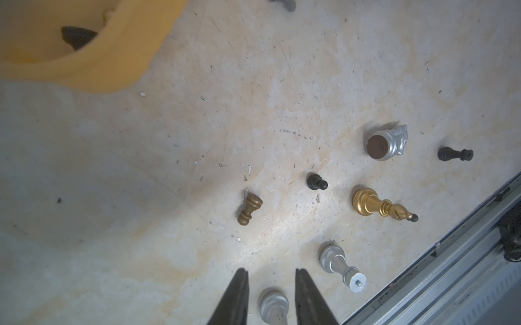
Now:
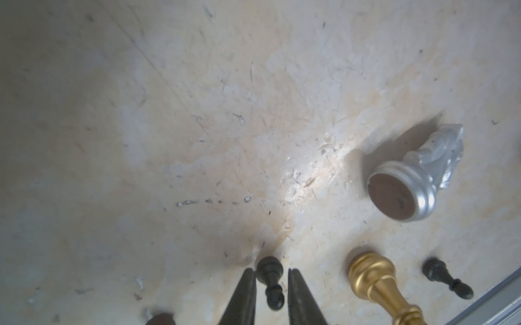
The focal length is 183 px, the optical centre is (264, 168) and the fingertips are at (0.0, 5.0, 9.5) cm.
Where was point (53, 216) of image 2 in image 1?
[228, 119]
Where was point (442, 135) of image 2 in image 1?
[398, 127]
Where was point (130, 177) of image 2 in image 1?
[266, 110]
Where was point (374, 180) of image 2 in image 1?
[370, 140]
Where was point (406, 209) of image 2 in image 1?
[384, 149]
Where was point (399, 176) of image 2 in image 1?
[381, 135]
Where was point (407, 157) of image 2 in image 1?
[386, 130]
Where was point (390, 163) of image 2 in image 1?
[378, 131]
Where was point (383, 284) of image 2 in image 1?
[370, 198]
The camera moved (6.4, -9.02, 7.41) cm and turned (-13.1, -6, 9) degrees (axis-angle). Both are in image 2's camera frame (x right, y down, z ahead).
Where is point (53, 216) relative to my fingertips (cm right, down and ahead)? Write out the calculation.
Match in image 1: (228, 119)
Lens distortion: small
Without the rotation = (228, 119) rotated by (13.1, 6, -9) degrees = (234, 77)
Shift in x = 234 - 53 = 181 px
Pixels from centre = 234 - 264 = -30 px
Depth = (focal length * move right - pixels from centre * move ahead) / shift = (183 * 6.4 - (-30) * 7.41) / 181 = (1171.2 - (-222.3)) / 181 = 1393.5 / 181 = 7.7 cm
Right of the camera = (x - centre x) * depth / focal length = (53 - 264) * 7.7 / 183 = -8.9 cm
Down from the camera = (y - centre y) * depth / focal length = (216 - 168) * 7.7 / 183 = 2.0 cm
From the fingertips = (right, down, depth) - fingertips = (-8.9, 2.0, 7.7) - (0.0, 5.0, 9.5) = (-8.9, -3.0, -1.8) cm
Between the fingers? no
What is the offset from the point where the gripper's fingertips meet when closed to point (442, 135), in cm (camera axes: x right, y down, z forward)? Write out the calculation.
Match in image 1: (398, 127)
Lens distortion: small
Without the rotation = (398, 127) rotated by (13.1, 6, -9) degrees = (433, 46)
Shift in y = 46 - 135 = -89 px
Pixels from centre = 46 - 168 = -122 px
Depth = (focal length * move down - pixels from centre * move ahead) / shift = (183 * (-9.02) - (-122) * 7.41) / (-89) = (-1650.66 - (-904.02)) / (-89) = -746.64 / (-89) = 8.4 cm
Right of the camera = (x - centre x) * depth / focal length = (442 - 264) * 8.4 / 183 = 8.2 cm
Down from the camera = (y - centre y) * depth / focal length = (135 - 168) * 8.4 / 183 = -1.5 cm
From the fingertips = (right, down, depth) - fingertips = (8.2, -1.5, 8.4) - (0.0, 5.0, 9.5) = (8.2, -6.5, -1.1) cm
Between the fingers? no
